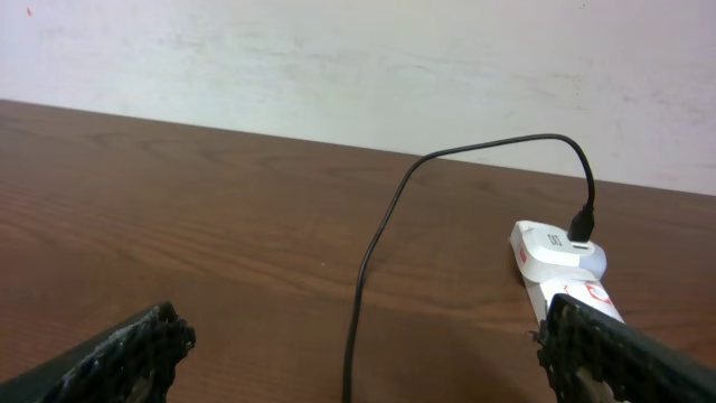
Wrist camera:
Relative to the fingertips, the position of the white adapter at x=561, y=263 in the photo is higher.
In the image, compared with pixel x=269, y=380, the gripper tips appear higher.
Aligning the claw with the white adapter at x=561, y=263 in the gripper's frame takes 179 millimetres to the right and 110 millimetres down.
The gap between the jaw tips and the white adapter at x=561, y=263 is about 284 millimetres.
